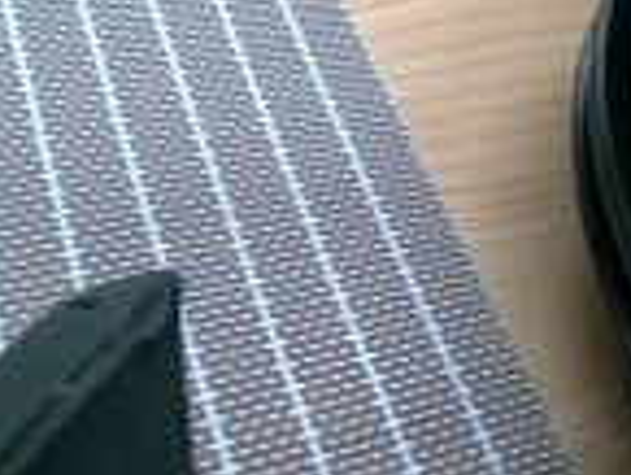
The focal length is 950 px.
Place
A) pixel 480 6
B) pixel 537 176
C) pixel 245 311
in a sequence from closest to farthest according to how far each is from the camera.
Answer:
pixel 245 311 < pixel 537 176 < pixel 480 6

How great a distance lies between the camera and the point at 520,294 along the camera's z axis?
0.164 m

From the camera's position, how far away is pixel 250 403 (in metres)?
0.144

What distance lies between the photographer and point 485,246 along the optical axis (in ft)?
0.554

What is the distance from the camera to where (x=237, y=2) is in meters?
0.195

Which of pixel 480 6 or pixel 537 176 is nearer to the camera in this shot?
pixel 537 176

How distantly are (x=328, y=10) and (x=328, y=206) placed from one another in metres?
0.051

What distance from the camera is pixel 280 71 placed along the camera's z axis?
186 mm

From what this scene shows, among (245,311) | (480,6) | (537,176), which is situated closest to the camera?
(245,311)

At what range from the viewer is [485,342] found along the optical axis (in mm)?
156

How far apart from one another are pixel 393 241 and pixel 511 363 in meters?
0.030

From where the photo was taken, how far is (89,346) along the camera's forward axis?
8.4 cm

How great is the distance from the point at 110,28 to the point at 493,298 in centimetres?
8.7

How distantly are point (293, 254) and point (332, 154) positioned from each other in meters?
0.024

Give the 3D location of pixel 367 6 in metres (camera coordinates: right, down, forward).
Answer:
(0.012, -0.049, 0.202)

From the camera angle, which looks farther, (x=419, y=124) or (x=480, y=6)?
(x=480, y=6)

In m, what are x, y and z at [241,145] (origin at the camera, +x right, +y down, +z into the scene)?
(-0.012, -0.016, 0.173)

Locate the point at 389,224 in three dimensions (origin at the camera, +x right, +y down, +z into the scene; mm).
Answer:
(14, -2, 168)

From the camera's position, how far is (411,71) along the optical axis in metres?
0.192

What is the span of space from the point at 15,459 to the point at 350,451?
0.257 ft

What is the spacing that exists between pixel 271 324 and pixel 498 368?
0.123 ft

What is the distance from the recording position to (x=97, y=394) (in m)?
0.079
